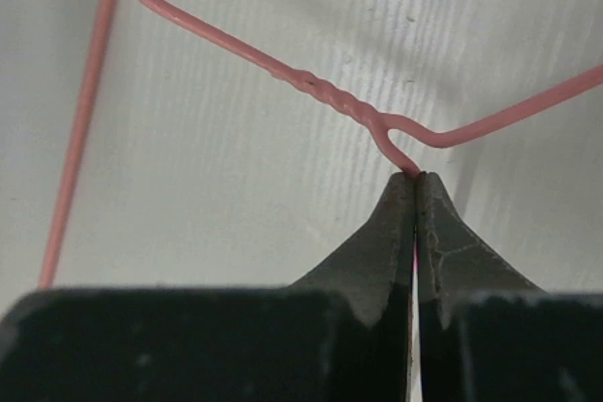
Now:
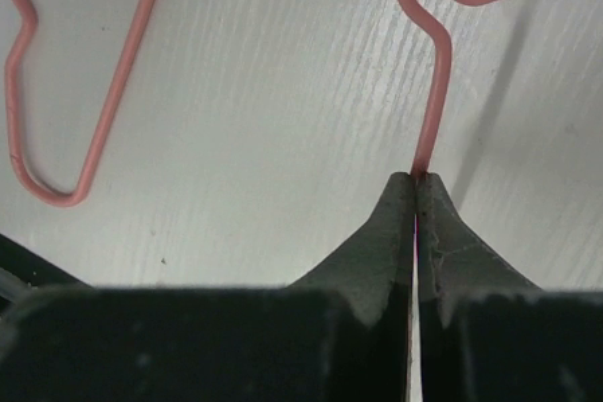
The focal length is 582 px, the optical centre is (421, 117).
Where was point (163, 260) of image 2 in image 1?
out of view
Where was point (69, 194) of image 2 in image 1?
hidden
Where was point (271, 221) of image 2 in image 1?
hidden
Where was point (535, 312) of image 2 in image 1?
on the gripper
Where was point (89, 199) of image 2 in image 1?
hidden
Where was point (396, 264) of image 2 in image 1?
on the gripper
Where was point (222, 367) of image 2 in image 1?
on the gripper
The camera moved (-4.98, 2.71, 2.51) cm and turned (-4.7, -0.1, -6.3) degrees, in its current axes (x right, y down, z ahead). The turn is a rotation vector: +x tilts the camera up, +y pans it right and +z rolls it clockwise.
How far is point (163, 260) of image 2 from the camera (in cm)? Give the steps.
In image 1: out of view, so can't triangulate
Depth ~ 22.8 cm
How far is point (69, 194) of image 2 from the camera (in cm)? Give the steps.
In image 1: hidden, so can't triangulate
Depth ~ 23.3 cm
